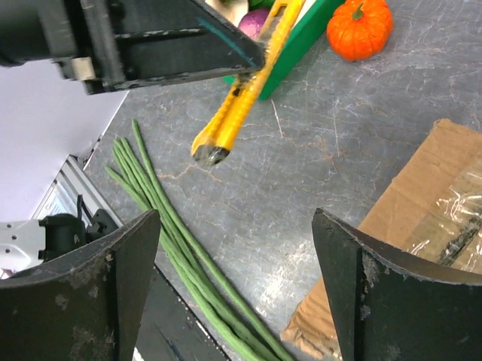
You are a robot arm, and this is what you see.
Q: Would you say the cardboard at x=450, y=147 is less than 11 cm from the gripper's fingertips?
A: no
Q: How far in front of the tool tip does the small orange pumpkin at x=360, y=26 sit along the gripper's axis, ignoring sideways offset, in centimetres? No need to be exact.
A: 29
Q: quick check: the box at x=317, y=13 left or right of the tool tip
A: right
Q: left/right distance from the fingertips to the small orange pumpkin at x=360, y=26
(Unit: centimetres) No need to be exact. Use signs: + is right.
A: +15
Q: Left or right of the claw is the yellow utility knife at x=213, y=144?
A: left
